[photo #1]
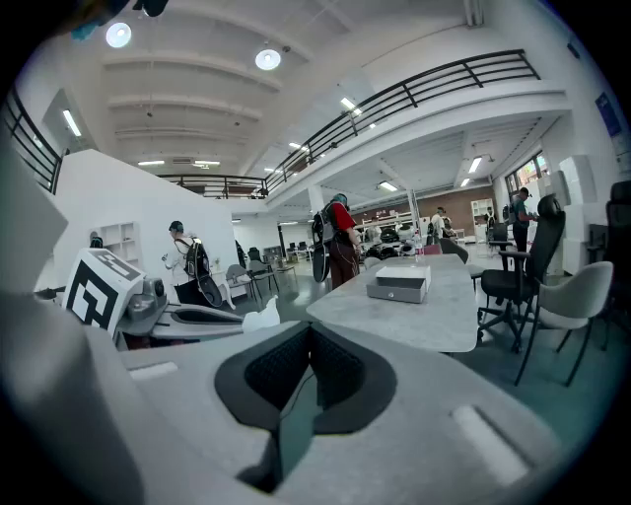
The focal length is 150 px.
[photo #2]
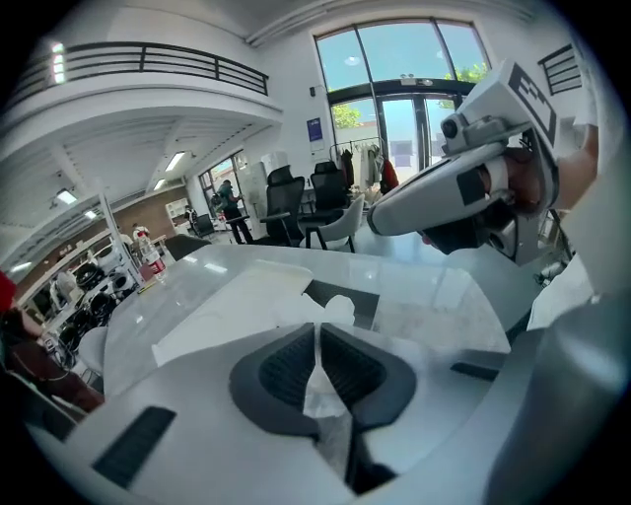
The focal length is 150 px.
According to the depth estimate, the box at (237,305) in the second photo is 0.2 meters from the camera.
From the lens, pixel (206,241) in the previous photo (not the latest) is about 2.5 meters away.
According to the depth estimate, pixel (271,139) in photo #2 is 2.9 meters from the camera.
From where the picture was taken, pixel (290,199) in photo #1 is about 4.5 meters away.
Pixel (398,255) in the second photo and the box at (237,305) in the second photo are 1.8 meters apart.
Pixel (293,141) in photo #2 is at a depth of 2.8 meters.
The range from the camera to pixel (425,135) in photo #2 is 1.9 meters.
